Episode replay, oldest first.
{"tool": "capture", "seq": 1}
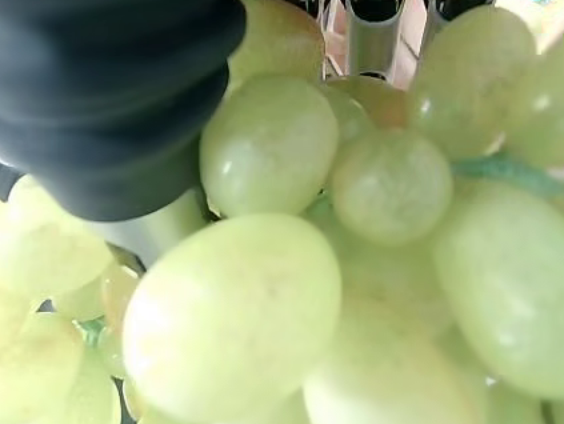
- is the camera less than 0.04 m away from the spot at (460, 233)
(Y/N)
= N
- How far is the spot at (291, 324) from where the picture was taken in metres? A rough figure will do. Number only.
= 0.06
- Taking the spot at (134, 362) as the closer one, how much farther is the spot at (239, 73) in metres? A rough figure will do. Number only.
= 0.03
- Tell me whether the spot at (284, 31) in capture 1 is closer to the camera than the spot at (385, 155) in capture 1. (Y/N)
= N
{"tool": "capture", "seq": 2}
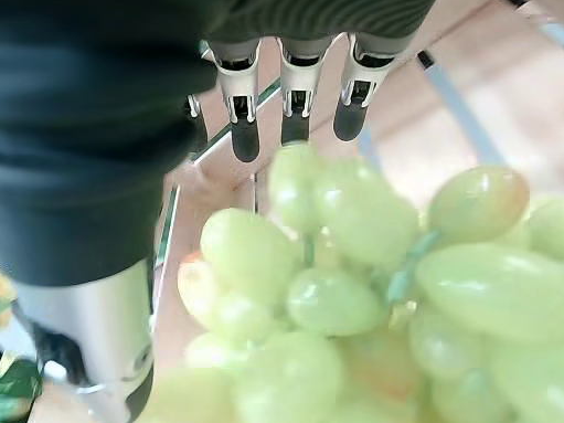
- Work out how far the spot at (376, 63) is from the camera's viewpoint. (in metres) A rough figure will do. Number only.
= 0.13
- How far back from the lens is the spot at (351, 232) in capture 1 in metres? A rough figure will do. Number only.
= 0.08
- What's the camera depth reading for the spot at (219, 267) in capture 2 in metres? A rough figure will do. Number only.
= 0.11
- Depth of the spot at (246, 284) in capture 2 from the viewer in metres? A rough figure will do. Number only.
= 0.11
